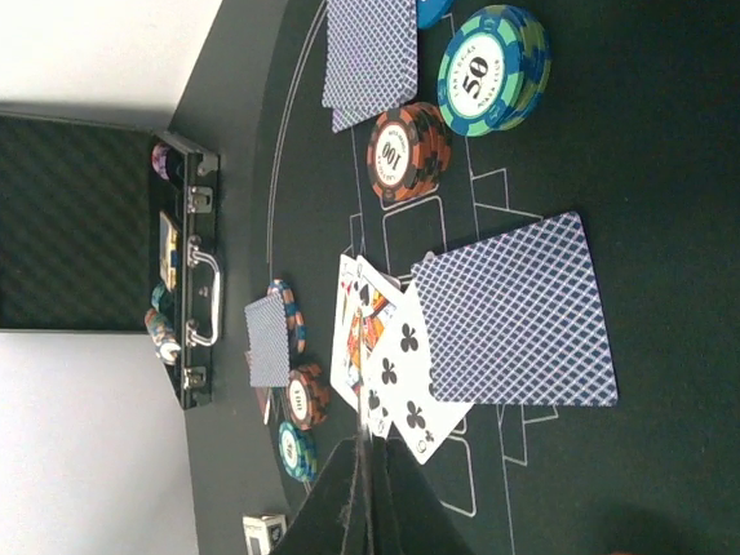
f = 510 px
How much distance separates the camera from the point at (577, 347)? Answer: about 16.4 cm
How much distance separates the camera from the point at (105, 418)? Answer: about 74.8 cm
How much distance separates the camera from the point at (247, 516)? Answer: about 44.2 cm
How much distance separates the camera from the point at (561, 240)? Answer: about 16.6 cm
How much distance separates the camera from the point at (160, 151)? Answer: about 59.1 cm
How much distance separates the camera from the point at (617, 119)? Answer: about 15.0 cm
